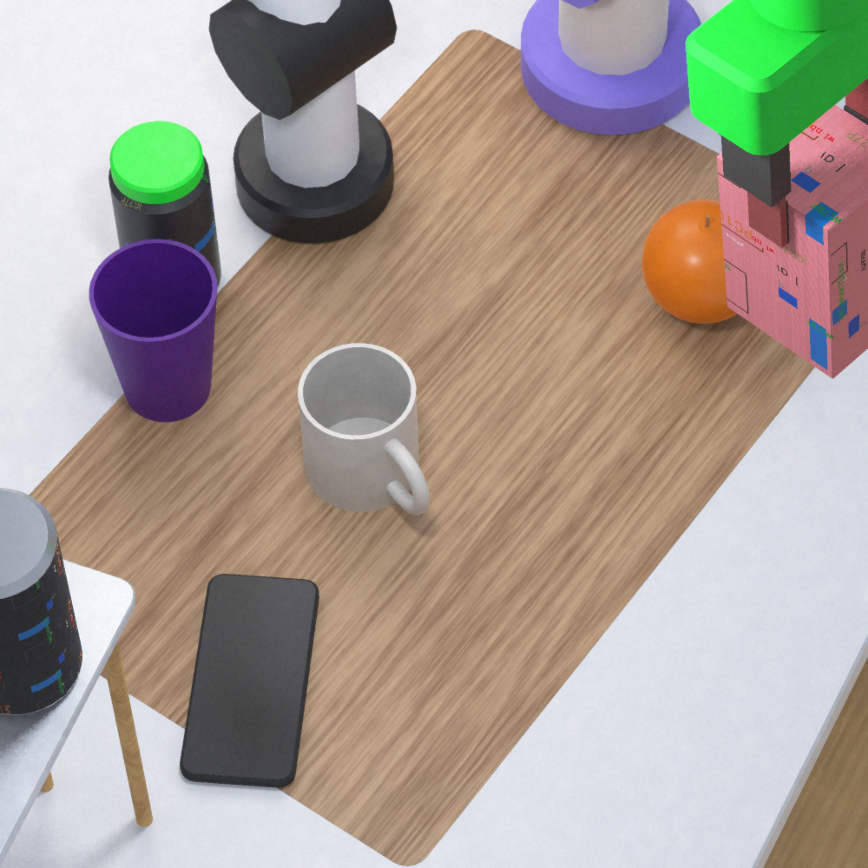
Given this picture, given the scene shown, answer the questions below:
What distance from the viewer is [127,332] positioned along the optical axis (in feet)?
6.644

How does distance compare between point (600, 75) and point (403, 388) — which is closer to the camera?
point (403, 388)

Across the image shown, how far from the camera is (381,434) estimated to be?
1925 mm

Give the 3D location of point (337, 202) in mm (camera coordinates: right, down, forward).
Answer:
(-63, -151, 2085)

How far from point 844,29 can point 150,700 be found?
2.107 feet

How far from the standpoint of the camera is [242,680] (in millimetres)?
1912

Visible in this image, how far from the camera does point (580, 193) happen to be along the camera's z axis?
2.130 metres

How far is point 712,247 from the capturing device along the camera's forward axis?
6.598 feet

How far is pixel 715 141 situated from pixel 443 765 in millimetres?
510

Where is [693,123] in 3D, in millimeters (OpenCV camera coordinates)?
(176, -210, 2163)

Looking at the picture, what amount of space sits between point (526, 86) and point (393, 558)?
0.386 m

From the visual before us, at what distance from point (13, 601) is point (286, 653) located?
1.239 ft

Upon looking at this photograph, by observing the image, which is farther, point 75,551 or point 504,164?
point 504,164

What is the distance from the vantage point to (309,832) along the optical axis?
1862mm

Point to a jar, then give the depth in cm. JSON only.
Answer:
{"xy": [163, 188], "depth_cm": 197.4}

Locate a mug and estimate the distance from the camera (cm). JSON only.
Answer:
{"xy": [362, 430], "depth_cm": 201.9}

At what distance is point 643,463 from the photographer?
2005 mm

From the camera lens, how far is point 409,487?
1.994 meters

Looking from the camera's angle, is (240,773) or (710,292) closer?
(240,773)
